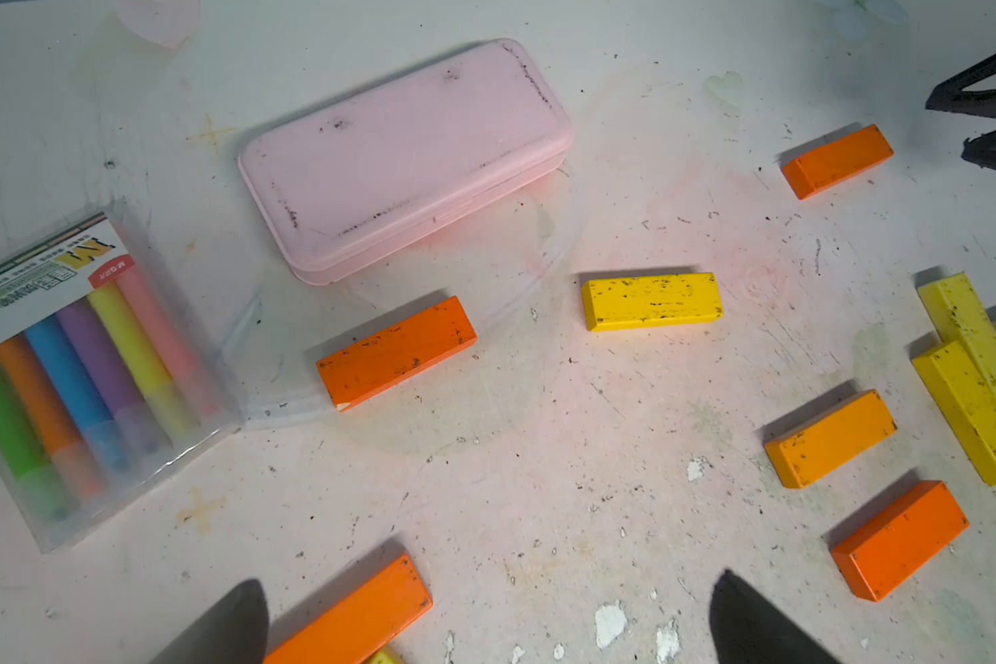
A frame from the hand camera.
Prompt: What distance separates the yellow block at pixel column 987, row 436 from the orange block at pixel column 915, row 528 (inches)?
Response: about 3.4 in

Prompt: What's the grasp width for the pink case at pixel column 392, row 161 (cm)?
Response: about 9.1 cm

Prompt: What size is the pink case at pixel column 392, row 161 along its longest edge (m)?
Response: about 0.193 m

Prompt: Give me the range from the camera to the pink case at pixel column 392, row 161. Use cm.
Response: about 27.0 cm

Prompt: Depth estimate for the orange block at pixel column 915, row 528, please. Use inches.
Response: about 11.0 in

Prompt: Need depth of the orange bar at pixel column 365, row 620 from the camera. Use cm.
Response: about 22.6 cm

